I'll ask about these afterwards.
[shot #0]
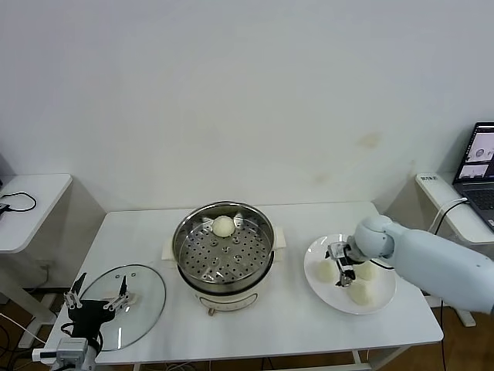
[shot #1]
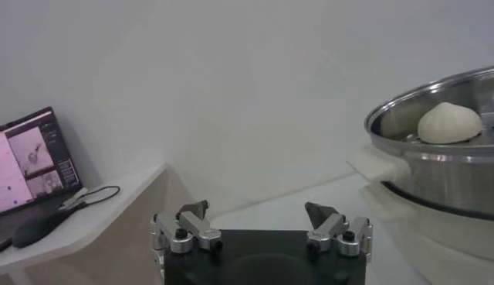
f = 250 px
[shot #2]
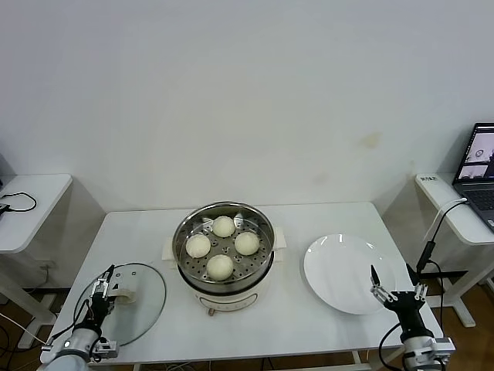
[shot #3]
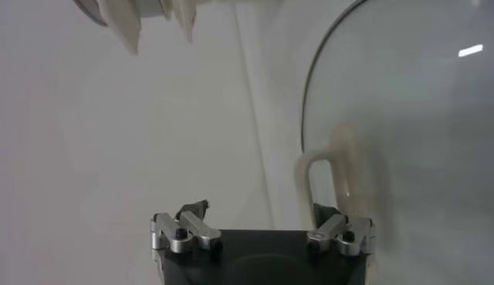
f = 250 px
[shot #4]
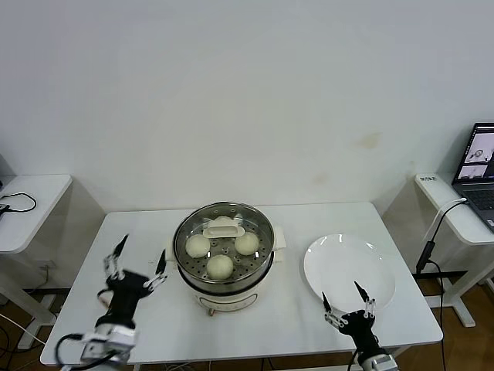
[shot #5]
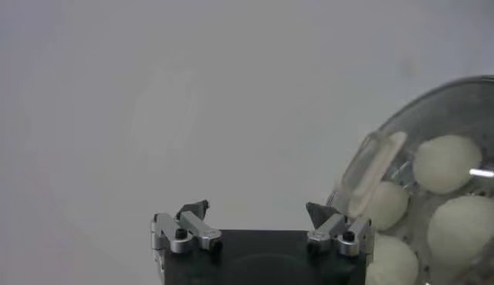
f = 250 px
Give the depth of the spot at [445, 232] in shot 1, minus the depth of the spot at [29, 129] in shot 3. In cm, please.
-25.8 cm.
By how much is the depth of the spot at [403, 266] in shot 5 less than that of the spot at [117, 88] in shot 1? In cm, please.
40.0 cm.
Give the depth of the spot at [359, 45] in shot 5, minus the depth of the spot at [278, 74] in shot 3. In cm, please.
24.3 cm.
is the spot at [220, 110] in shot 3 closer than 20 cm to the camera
No.
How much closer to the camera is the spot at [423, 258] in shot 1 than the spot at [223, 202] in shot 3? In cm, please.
27.5 cm.
